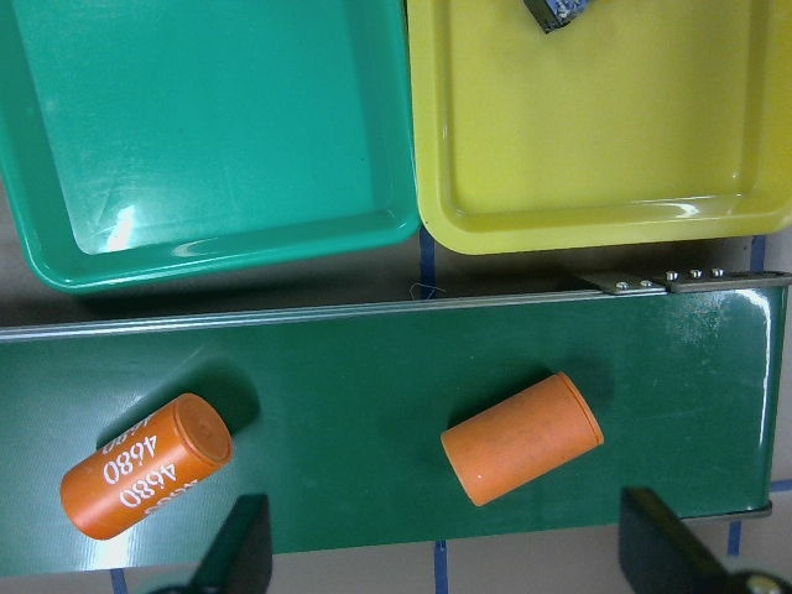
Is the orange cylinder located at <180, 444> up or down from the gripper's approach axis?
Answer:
Move down.
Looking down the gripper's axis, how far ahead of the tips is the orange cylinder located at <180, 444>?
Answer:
13.9 centimeters.
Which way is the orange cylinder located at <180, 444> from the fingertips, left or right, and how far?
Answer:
About 12.7 centimeters left.
